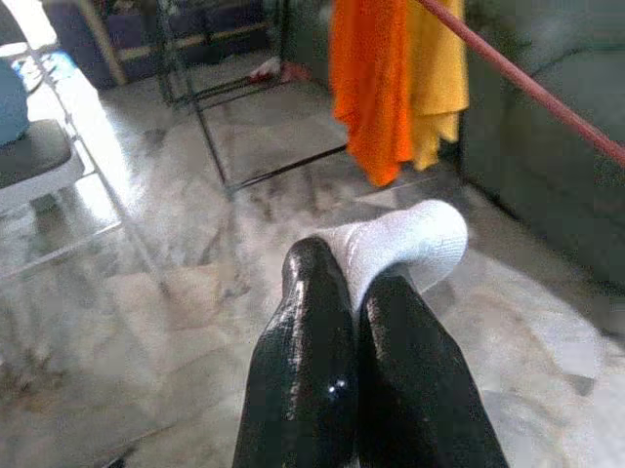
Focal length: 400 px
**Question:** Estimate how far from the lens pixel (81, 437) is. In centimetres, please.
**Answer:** 79

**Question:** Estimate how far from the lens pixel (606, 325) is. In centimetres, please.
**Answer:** 87

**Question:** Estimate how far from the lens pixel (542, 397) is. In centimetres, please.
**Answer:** 77

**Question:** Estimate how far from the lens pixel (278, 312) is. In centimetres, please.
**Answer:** 7

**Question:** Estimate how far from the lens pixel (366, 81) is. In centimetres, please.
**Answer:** 84

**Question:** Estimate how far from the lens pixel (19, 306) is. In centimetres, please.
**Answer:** 100

